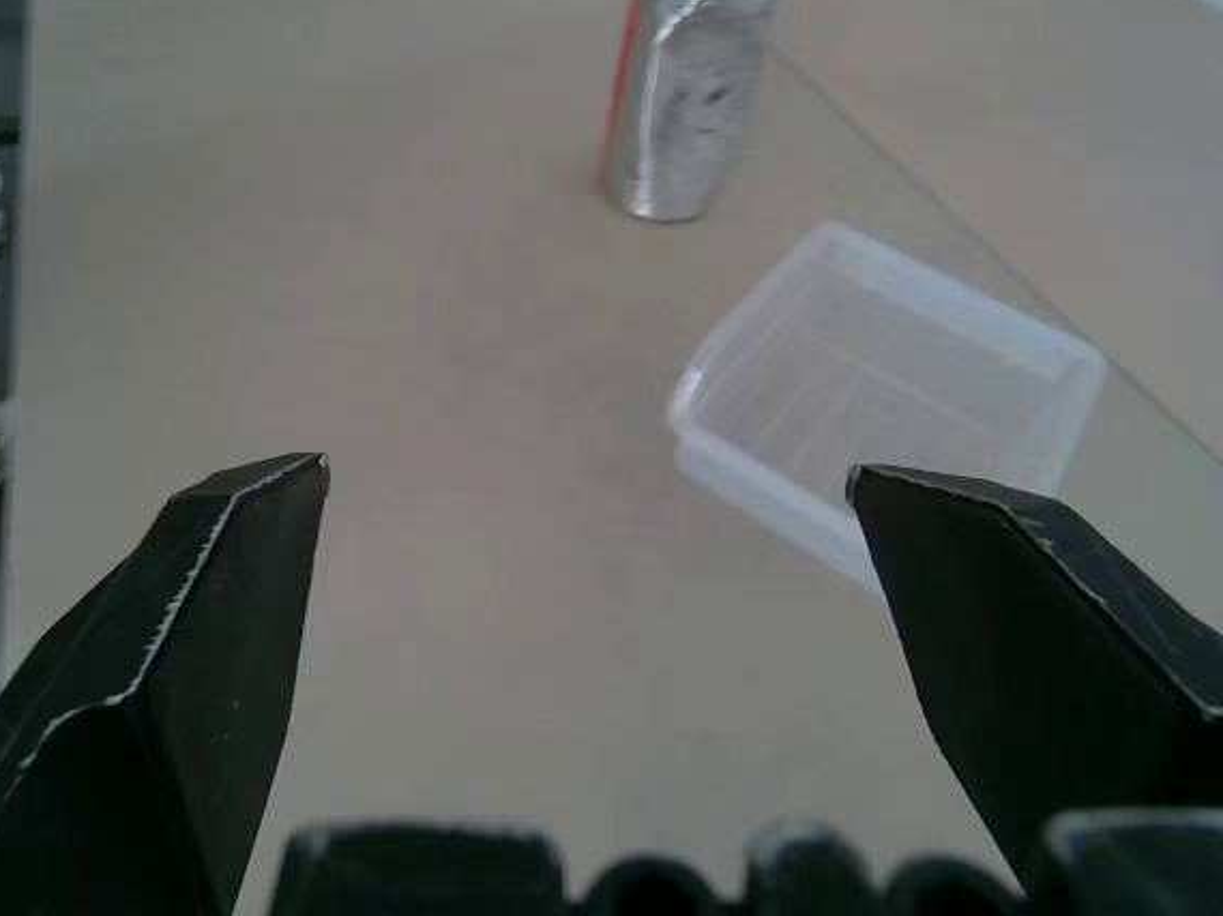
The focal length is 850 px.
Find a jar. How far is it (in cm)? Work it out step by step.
Location: (685, 80)
Edges: (618, 51), (756, 82)
Span in the image = √((756 - 618)² + (82 - 51)²) = 141 px
Real span ≈ 5.6 cm
Distance = focal length · real span / span in the image = 850 · 5.6 / 141 = 33.8 cm
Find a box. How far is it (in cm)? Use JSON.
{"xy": [891, 402], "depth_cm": 30.5}
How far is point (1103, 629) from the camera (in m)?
0.06
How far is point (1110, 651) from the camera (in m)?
0.06
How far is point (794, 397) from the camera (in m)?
0.30
